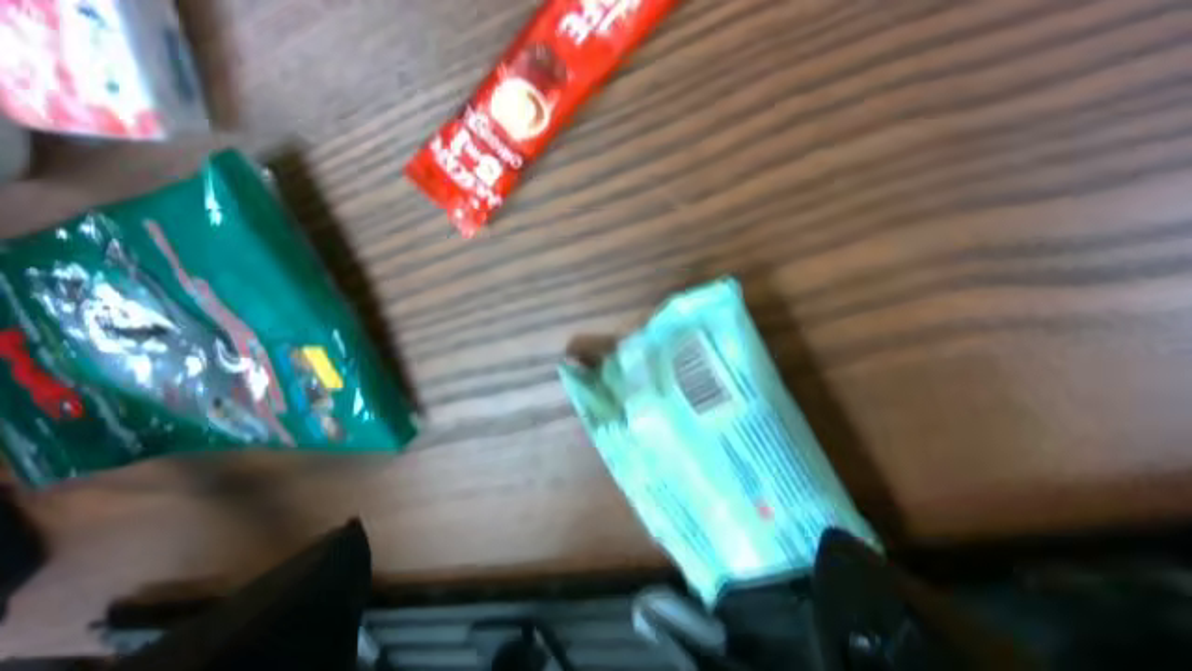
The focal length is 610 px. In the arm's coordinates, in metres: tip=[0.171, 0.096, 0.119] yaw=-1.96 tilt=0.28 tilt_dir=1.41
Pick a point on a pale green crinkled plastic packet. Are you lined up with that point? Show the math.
Pale green crinkled plastic packet: pixel (701, 435)
Spot straight below the gripper: (695, 261)
Gap right in the picture ≈ 0.010 m
Gap up in the picture ≈ -0.047 m
Picture right, in the arm's axes = (cos(yaw), sin(yaw)) = (cos(-1.96), sin(-1.96)) = (-0.379, -0.925)
Picture up, in the arm's axes = (-sin(yaw), cos(yaw)) = (0.925, -0.379)
Move = gap right × picture right + gap up × picture up = 0.010 × (-0.379, -0.925) + (-0.047) × (0.925, -0.379) = (-0.047, 0.009) m
Target = tip + move = (0.171, 0.096) + (-0.047, 0.009) = (0.124, 0.105) m
Distance to move = √((-0.047)² + 0.009²) = 0.048 m
Lined up (within 0.02 m)? 0.048 ≥ 0.02, so no
